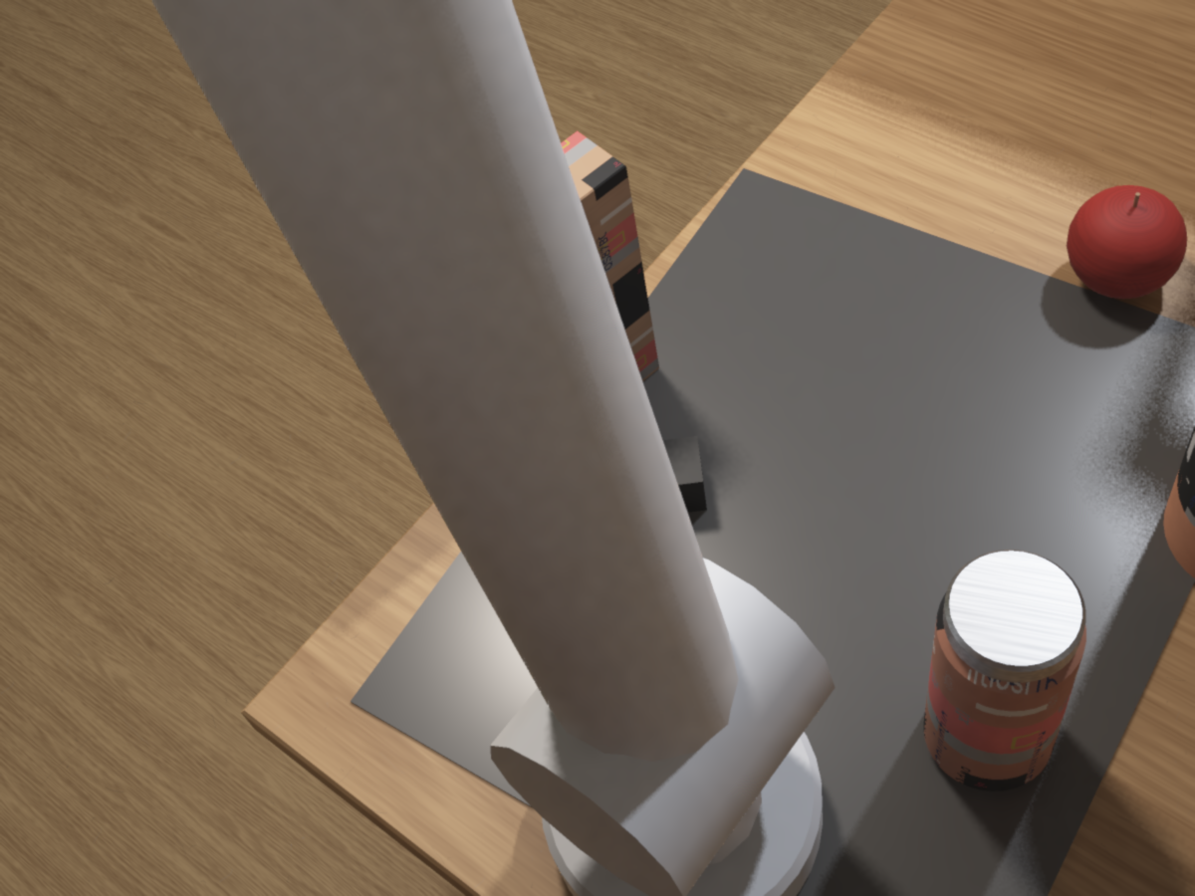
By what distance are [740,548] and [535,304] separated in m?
0.453

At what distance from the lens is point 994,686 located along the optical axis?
0.649 meters

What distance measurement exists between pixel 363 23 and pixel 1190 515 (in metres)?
0.582

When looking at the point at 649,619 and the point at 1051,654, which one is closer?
the point at 649,619

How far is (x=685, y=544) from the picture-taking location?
1.782 ft

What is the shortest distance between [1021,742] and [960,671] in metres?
0.065

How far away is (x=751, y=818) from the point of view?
712mm

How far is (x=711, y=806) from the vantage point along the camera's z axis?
2.022ft

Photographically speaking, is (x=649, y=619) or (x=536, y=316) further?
(x=649, y=619)

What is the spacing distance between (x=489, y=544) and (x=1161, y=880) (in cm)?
42.1

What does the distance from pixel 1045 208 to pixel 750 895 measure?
0.497 m

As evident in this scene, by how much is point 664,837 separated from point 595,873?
0.127m

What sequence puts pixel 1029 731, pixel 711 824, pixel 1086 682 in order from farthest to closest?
pixel 1086 682
pixel 1029 731
pixel 711 824

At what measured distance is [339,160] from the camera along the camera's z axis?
36.2cm

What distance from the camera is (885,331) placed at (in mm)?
919

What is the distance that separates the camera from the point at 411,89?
351 mm

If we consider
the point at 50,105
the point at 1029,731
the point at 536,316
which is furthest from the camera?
the point at 50,105

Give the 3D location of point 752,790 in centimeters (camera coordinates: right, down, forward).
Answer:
(6.7, 14.8, 63.7)

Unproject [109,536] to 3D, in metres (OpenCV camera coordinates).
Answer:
(-0.606, 0.109, 1.835)

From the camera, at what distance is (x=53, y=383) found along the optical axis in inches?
78.17

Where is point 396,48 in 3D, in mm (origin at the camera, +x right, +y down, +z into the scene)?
(-46, -93, 343)

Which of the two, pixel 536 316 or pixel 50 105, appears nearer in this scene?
pixel 536 316

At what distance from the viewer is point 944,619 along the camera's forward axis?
0.658 m
